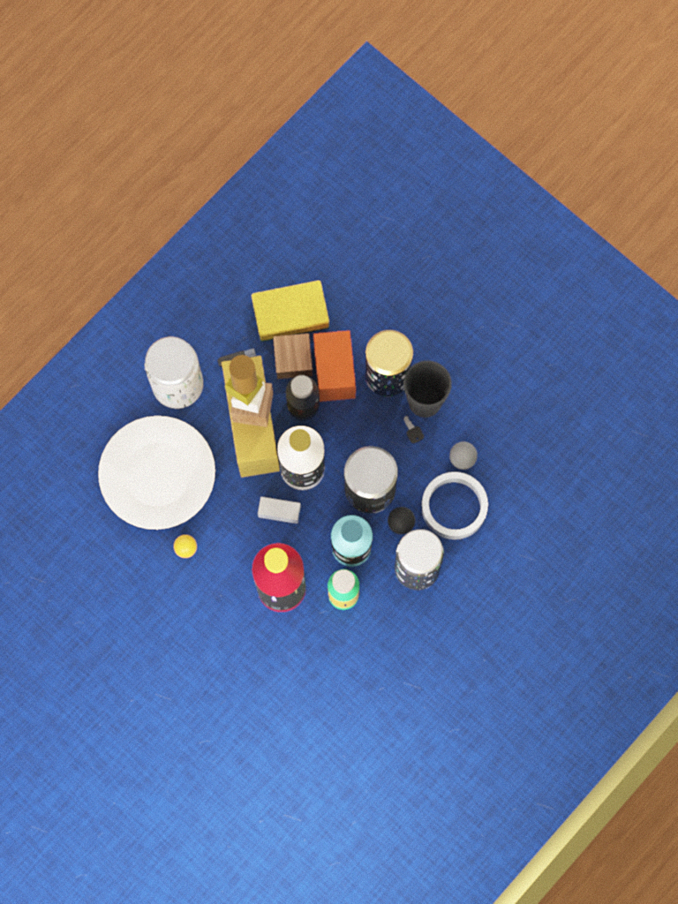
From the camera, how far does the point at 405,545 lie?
2.568 m

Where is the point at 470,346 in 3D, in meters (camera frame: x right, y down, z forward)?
(0.195, -0.156, 2.775)

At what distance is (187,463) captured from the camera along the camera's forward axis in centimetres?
272.9

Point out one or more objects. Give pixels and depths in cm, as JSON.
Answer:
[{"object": "can", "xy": [370, 479], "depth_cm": 261.3}, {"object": "bottle", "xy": [351, 540], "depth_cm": 258.4}]

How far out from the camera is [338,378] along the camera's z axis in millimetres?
2696

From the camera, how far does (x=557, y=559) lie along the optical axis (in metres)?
2.697

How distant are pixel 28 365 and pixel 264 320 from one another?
85.2cm

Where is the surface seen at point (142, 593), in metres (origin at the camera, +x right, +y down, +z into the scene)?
(-0.281, 0.203, 2.687)

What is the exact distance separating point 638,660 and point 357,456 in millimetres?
494

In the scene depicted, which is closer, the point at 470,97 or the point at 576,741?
the point at 576,741

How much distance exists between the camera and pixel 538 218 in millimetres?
2823

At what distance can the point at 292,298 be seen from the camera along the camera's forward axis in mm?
2763

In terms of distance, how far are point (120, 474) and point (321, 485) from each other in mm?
292

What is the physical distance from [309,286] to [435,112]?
34.8cm

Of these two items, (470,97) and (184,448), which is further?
(470,97)

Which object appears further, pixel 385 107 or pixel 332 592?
pixel 385 107

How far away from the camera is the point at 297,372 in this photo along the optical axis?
2739 mm

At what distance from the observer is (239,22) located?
3635 millimetres
